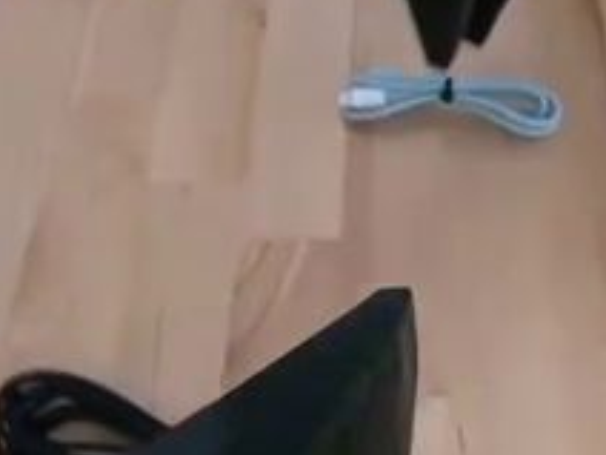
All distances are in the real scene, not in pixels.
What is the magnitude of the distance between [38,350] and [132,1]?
0.681 ft

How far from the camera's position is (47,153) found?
0.484 meters

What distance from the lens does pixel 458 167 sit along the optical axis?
452 millimetres

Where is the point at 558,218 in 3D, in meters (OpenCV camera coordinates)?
(0.122, -0.004, 0.431)

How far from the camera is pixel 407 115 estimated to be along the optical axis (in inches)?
18.62

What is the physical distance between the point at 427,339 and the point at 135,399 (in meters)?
0.120

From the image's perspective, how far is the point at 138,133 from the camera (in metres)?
0.485

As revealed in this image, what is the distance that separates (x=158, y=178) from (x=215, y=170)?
26 mm

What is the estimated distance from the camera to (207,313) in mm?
425

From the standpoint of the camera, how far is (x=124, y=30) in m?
0.525

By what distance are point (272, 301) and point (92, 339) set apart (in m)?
0.074

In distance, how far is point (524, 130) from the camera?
45.3 centimetres

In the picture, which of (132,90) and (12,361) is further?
(132,90)

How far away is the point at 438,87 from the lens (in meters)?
0.462

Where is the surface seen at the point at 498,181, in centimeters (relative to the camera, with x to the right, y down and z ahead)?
(9.6, -2.2, 44.6)

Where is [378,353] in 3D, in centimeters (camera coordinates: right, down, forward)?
(0.7, 1.2, 8.8)

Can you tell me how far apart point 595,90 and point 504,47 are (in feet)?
0.184

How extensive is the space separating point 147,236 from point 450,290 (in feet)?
0.458

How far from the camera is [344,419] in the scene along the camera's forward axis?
3.11 inches
